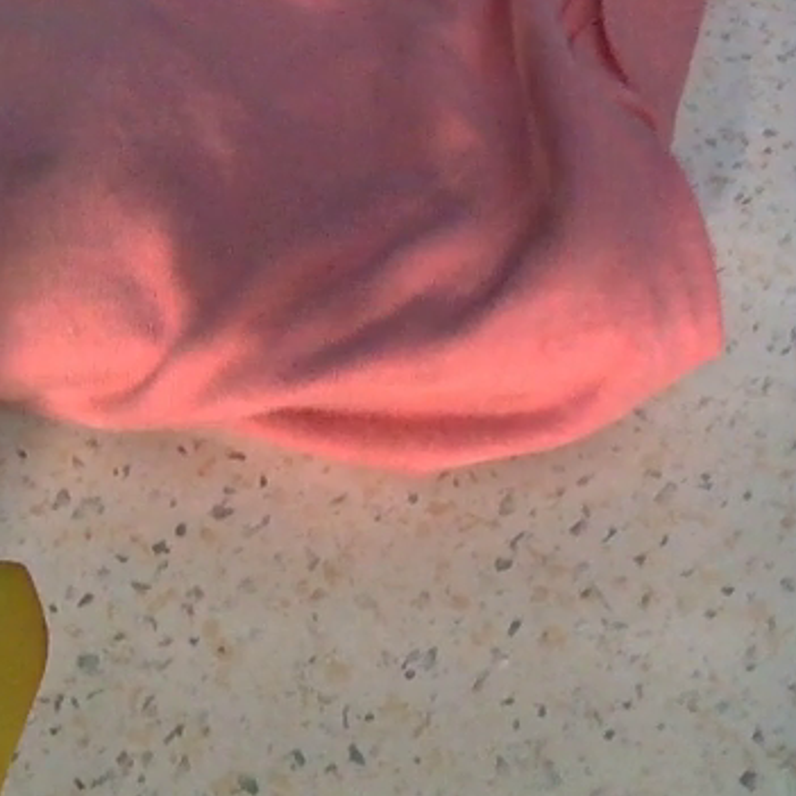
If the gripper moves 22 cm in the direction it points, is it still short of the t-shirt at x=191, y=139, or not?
no
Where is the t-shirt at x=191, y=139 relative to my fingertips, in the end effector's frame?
left: 5.7 cm / up: 2.1 cm / forward: 10.3 cm
